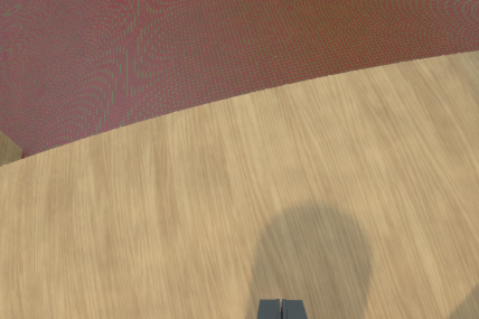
Sighting down the gripper, is the spot at pixel x=337, y=85 within 1.7 in of that line? (Y/N) N.
how far ahead along the gripper direction is the spot at pixel x=451, y=108
Tell me briefly. 9.6 in or so.
tcp to the spot at pixel x=337, y=85 along the approach axis, how far
Tell me briefly. 10.7 in along the approach axis.
Would a move to the left bring the gripper in line with the spot at pixel x=451, y=108? (Y/N) N.
